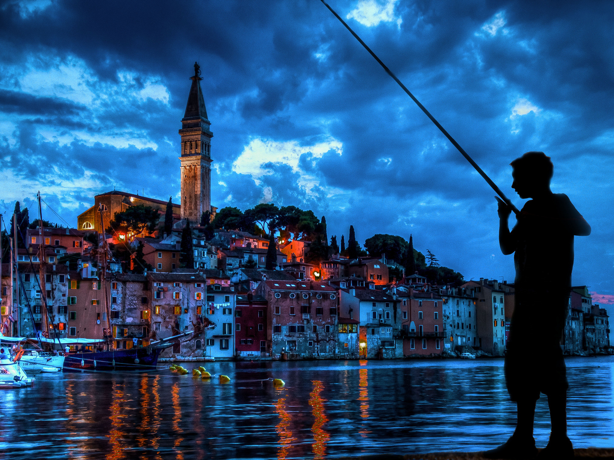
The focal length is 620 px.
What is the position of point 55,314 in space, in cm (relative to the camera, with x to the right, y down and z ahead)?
(-2752, 930, 6814)

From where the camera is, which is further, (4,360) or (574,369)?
(574,369)

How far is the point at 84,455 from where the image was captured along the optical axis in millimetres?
9088

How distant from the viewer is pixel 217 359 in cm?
7146

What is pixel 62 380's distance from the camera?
4040 cm

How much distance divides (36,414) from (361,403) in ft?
32.0

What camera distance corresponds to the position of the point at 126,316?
7079 centimetres

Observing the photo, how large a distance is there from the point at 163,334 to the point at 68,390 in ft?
139

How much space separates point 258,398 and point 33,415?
8409mm

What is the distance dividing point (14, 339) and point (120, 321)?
2211 cm

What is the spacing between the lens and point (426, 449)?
29.0 feet

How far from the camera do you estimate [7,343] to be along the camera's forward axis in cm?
5492

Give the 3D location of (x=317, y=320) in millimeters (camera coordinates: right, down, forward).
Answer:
(1304, 11416, 78255)

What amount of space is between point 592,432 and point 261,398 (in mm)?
14072

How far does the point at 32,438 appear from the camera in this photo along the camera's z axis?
11674 mm

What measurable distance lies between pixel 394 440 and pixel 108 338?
50.8 metres

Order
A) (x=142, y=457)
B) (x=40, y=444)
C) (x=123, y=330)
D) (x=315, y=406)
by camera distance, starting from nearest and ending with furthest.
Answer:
1. (x=142, y=457)
2. (x=40, y=444)
3. (x=315, y=406)
4. (x=123, y=330)

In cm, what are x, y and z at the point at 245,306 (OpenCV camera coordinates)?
(-737, 927, 7516)

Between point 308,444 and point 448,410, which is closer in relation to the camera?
point 308,444

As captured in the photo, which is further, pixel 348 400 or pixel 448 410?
pixel 348 400

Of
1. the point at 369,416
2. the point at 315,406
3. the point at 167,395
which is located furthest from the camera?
the point at 167,395

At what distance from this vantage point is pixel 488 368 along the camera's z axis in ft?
182

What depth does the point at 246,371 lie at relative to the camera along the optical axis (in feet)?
167
